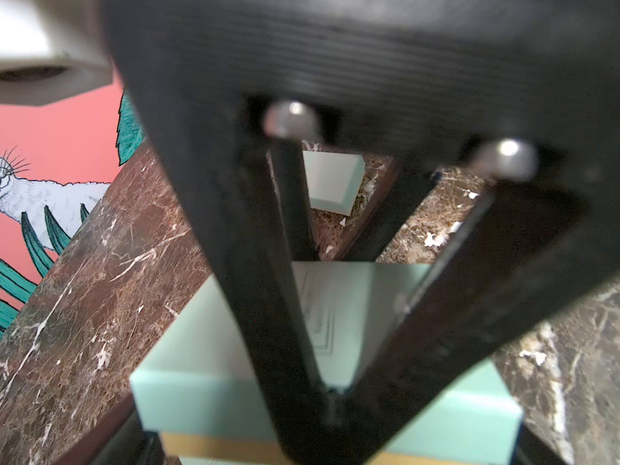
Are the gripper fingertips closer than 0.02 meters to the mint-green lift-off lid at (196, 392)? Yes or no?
No.
